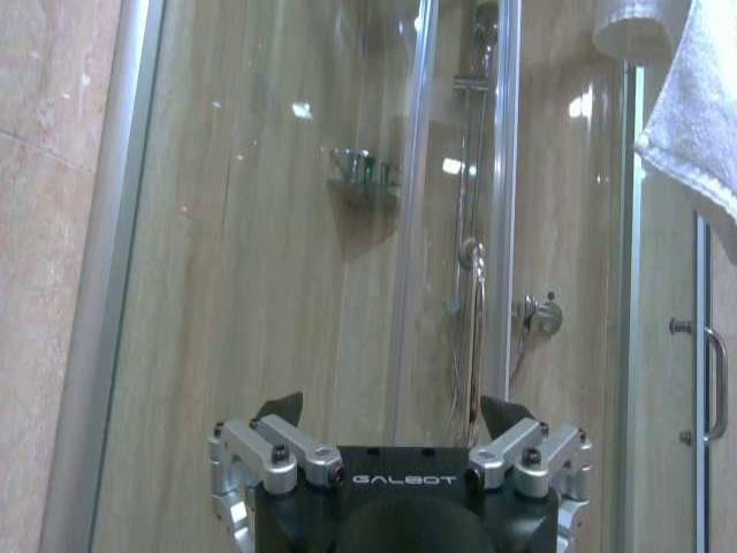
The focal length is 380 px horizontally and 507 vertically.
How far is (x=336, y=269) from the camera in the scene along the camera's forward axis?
1.13m

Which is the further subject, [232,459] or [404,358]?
[404,358]

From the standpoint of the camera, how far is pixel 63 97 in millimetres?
405

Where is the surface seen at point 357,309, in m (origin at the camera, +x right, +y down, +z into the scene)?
(-0.042, 0.065, 1.185)

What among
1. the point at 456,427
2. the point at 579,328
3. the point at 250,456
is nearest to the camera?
the point at 250,456

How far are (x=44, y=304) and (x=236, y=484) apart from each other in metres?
0.39

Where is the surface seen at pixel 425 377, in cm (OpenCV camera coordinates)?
(5.1, 6.7, 35.1)

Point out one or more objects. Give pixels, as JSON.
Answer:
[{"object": "shower glass", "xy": [395, 403]}]

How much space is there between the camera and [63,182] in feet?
1.34

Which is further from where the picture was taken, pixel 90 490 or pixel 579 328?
pixel 579 328

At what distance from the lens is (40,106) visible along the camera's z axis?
0.39 m

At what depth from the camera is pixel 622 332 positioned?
939mm

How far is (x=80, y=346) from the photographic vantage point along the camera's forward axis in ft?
1.37

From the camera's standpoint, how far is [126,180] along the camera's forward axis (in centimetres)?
43.9

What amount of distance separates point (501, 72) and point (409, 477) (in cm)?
35.9

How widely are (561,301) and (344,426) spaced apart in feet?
2.22

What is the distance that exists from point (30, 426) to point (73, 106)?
0.849 ft

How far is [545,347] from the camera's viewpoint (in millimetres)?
1028
